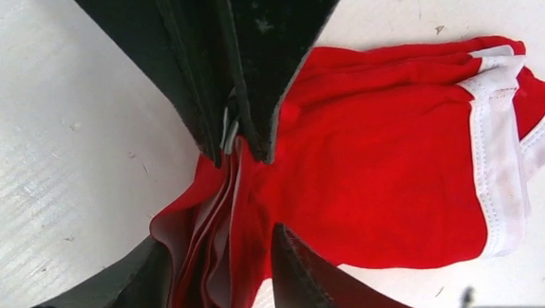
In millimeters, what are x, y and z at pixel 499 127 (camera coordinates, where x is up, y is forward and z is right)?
(12, 197, 100)

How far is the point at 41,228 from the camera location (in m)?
0.156

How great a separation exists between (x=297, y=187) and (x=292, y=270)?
7.9 cm

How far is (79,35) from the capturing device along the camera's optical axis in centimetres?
15.4

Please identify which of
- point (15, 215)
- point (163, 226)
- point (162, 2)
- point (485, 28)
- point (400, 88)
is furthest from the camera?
point (485, 28)

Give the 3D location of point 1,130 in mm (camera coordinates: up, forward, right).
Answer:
(10, 147, -104)

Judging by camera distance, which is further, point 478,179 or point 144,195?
point 478,179

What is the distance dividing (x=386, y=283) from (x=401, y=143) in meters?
0.086

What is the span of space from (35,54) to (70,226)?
7.0cm

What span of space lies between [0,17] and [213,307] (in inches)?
5.06

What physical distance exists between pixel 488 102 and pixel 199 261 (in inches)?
5.85

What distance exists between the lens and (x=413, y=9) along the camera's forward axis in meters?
0.214

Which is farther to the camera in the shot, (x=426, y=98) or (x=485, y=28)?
(x=485, y=28)

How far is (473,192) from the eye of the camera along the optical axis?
0.654ft

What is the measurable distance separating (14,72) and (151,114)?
0.053 meters

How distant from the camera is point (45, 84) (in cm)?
15.1

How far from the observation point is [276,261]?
12.2 cm

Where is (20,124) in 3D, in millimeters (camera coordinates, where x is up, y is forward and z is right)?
(12, 149, -98)

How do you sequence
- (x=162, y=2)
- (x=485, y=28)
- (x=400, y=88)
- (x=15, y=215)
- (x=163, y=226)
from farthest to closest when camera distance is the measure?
(x=485, y=28) > (x=400, y=88) > (x=15, y=215) > (x=163, y=226) > (x=162, y=2)

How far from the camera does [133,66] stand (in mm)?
164

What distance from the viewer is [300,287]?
8.8 cm

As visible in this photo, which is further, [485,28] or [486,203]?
[485,28]

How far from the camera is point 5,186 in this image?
149 millimetres
